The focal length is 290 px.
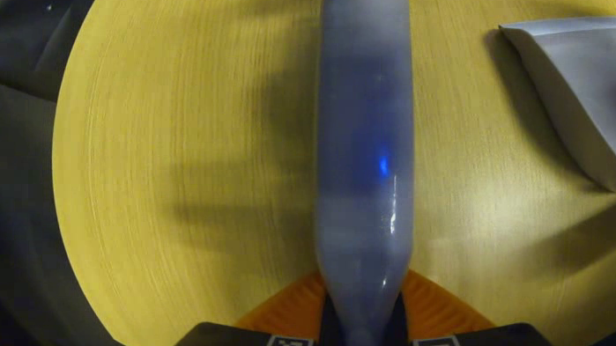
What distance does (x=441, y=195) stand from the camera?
5.50 inches

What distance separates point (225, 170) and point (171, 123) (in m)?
0.054

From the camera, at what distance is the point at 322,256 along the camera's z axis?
0.108 metres

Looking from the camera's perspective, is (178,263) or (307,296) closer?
(307,296)

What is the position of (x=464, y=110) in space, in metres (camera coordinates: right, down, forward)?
(0.087, -0.039, 0.137)

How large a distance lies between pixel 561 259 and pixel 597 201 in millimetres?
53

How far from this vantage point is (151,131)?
6.77 inches

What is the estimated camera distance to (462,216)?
0.451 ft

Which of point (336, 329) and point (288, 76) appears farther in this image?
point (288, 76)

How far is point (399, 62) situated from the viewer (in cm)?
10.4

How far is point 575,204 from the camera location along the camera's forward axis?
4.75 inches

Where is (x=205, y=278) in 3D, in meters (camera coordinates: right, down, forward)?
(-0.070, 0.079, 0.167)

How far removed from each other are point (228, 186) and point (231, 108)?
0.168ft

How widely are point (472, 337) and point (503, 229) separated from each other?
9.5 centimetres

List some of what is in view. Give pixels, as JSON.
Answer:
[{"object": "small broom", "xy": [364, 143]}]

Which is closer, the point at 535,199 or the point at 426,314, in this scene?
the point at 426,314

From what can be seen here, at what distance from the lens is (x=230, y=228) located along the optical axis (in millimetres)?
161

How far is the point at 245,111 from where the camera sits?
0.159 m
